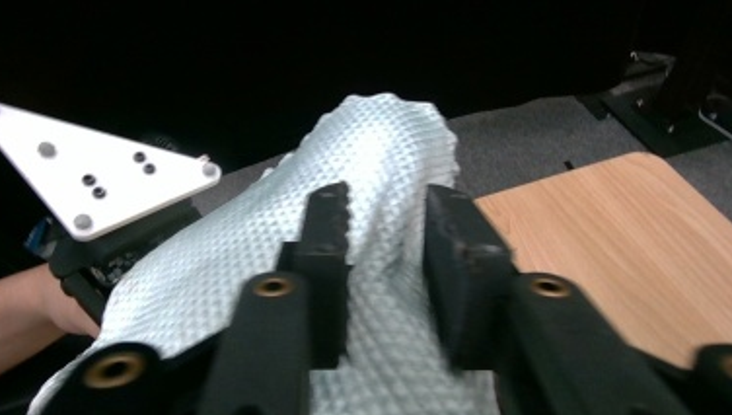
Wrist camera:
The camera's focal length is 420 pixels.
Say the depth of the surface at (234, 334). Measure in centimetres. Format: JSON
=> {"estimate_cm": 6.1}
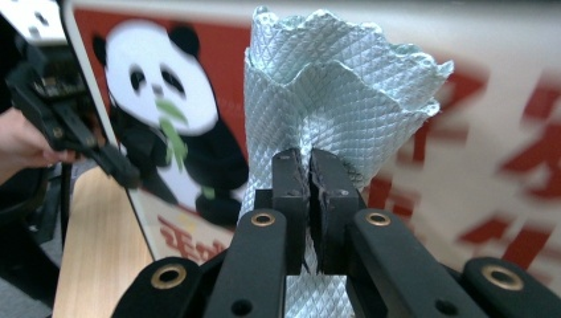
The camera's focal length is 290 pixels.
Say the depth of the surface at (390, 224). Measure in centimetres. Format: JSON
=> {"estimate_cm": 6.8}
